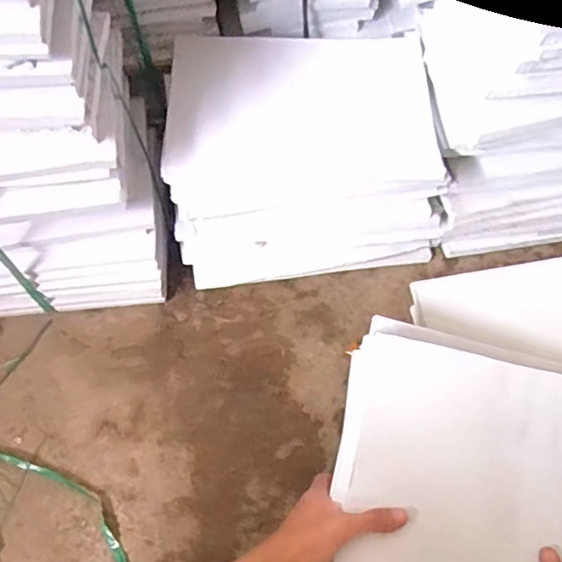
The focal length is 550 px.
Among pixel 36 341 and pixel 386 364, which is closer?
pixel 386 364

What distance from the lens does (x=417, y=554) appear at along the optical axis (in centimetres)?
42.8

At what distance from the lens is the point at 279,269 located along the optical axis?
2.064 feet

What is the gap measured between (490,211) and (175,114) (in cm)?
35.7

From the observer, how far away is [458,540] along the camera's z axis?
1.418ft

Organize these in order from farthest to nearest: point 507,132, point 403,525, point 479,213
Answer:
point 479,213 > point 507,132 > point 403,525

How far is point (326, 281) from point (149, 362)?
0.22 meters

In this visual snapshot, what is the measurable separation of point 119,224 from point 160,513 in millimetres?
286

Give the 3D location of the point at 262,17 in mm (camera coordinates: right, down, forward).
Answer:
(-20, -291, 606)

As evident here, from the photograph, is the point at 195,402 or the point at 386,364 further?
the point at 195,402

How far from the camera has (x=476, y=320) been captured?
590 mm

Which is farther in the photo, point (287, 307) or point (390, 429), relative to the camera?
point (287, 307)

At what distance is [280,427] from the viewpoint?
564 mm

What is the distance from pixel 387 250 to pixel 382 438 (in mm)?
243

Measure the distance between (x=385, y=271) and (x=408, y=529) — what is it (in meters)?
0.30

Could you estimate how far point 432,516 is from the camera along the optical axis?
437mm

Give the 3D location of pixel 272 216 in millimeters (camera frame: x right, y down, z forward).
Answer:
(-8, -66, 566)

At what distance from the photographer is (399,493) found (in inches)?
17.41

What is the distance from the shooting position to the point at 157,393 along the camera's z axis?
22.71 inches

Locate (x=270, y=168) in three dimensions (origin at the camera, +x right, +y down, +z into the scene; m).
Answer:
(-0.011, -0.113, 0.549)

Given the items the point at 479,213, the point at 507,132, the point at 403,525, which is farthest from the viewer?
the point at 479,213

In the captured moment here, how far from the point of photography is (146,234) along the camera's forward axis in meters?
0.58

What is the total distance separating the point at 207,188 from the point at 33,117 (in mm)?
177
